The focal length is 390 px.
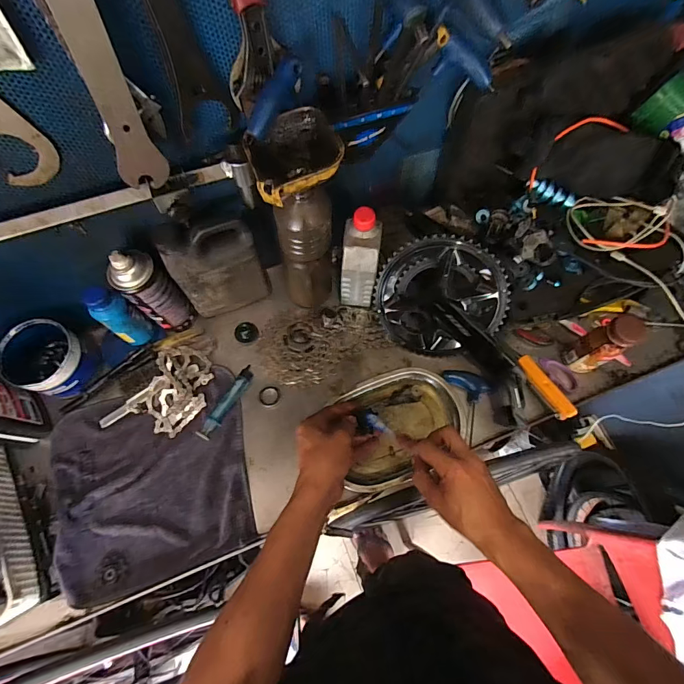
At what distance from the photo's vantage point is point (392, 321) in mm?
633

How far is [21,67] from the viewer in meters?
0.327

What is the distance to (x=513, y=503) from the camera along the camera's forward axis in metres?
1.305

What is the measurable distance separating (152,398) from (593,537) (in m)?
0.990

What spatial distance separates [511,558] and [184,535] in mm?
422

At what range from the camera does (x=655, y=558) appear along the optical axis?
737 millimetres

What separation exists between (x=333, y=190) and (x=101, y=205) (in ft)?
1.099

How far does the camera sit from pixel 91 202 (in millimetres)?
447

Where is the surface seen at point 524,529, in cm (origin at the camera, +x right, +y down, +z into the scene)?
(20.1, 20.6, 42.6)

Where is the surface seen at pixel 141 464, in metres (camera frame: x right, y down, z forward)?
(-0.302, 0.184, 0.583)

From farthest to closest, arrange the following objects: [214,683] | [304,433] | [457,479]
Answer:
[304,433]
[457,479]
[214,683]

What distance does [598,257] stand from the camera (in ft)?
2.093

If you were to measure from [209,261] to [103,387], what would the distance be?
27.6 cm

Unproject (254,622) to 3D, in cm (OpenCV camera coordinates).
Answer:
(-8.0, 25.7, 35.4)

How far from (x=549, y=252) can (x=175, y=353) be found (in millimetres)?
622

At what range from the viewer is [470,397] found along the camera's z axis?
2.018 feet

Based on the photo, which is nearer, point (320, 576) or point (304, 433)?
point (304, 433)

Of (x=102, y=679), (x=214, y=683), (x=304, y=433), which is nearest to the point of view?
(x=214, y=683)

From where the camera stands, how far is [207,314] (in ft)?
2.136

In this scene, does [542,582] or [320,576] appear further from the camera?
[320,576]

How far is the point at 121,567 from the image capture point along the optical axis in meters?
0.523

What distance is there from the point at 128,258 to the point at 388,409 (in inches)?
16.77

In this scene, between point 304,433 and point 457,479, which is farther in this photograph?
point 304,433
